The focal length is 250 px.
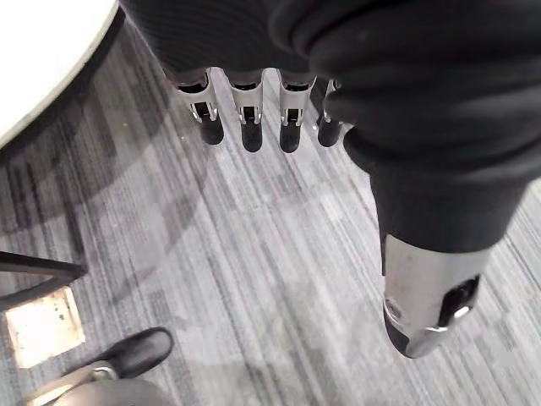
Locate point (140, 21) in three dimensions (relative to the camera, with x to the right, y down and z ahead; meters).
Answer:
(-0.035, -0.048, 0.065)

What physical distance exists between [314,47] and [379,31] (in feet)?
0.055

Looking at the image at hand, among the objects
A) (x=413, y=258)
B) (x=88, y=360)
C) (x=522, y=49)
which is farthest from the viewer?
(x=88, y=360)

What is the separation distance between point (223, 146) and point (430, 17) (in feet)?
1.868

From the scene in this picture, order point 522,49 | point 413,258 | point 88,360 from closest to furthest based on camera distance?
point 522,49, point 413,258, point 88,360

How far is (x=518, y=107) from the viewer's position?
4.0 cm

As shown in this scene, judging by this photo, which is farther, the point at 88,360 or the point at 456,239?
the point at 88,360

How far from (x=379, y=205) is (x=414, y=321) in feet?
0.105

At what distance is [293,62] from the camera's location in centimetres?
7.8

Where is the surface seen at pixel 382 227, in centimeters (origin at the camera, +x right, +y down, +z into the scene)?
(2.5, 0.4, 6.1)

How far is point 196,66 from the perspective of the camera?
0.083 meters

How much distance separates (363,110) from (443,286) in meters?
0.042

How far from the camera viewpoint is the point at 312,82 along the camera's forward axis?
0.396 ft

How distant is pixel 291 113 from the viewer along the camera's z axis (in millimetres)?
146

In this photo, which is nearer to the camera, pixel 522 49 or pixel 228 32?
pixel 522 49

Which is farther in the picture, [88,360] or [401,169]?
[88,360]

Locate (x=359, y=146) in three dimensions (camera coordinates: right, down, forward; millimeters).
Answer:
(18, -14, 57)

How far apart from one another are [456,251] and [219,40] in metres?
0.078

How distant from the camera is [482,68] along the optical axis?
3.9cm

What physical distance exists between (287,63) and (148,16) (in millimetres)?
38

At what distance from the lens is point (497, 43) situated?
0.120ft

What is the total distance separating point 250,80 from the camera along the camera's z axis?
9.5cm

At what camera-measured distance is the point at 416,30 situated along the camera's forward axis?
4.1 cm
